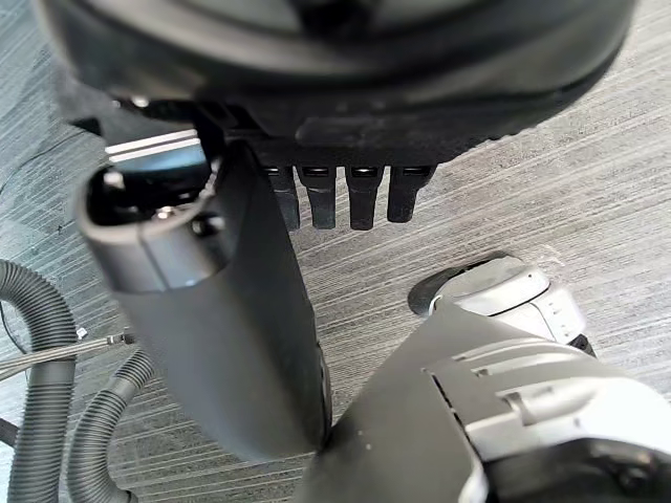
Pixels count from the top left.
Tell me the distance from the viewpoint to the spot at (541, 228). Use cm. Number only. 56.8
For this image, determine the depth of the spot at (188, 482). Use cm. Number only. 77.4
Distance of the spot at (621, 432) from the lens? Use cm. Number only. 6.6
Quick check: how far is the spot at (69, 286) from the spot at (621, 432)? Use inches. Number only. 46.0
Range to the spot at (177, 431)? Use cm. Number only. 79.0
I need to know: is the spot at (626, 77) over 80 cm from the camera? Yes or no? No.
